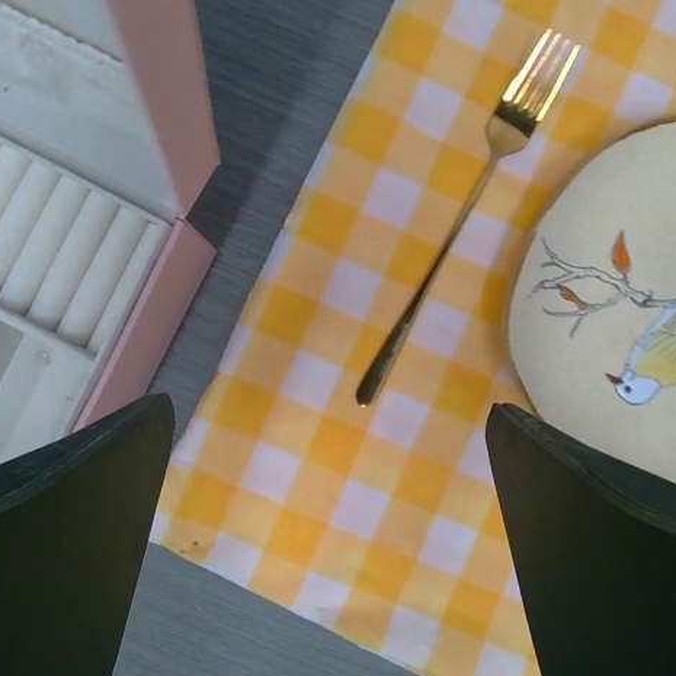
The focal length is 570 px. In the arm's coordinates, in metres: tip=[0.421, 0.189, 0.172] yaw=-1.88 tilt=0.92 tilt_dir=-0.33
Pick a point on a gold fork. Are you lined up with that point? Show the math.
Gold fork: at (529, 95)
Where the gripper would land if it went straight down: (320, 395)
Gap right in the picture ≈ 0.110 m
Gap up in the picture ≈ 0.159 m
Picture right, in the arm's axes = (cos(yaw), sin(yaw)) = (cos(-1.88), sin(-1.88)) = (-0.304, -0.953)
Picture up, in the arm's axes = (-sin(yaw), cos(yaw)) = (0.953, -0.304)
Move = gap right × picture right + gap up × picture up = 0.110 × (-0.304, -0.953) + 0.159 × (0.953, -0.304) = (0.118, -0.153) m
Goal = tip + move = (0.421, 0.189) + (0.118, -0.153) = (0.539, 0.036) m
Length of the move = √(0.118² + (-0.153)²) = 0.193 m
Lined up (within 0.02 m)? 0.193 ≥ 0.02, so no
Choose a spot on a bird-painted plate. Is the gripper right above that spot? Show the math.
Bird-painted plate: at (656, 308)
Where the gripper would land if it went straight down: (320, 395)
Gap right in the picture ≈ 0.176 m
Gap up in the picture ≈ 0.047 m
Picture right, in the arm's axes = (cos(yaw), sin(yaw)) = (cos(-1.88), sin(-1.88)) = (-0.304, -0.953)
Picture up, in the arm's axes = (-sin(yaw), cos(yaw)) = (0.953, -0.304)
Move = gap right × picture right + gap up × picture up = 0.176 × (-0.304, -0.953) + 0.047 × (0.953, -0.304) = (-0.009, -0.182) m
Goal = tip + move = (0.421, 0.189) + (-0.009, -0.182) = (0.412, 0.007) m
Length of the move = √((-0.009)² + (-0.182)²) = 0.182 m
Lined up (within 0.02 m)? 0.182 ≥ 0.02, so no
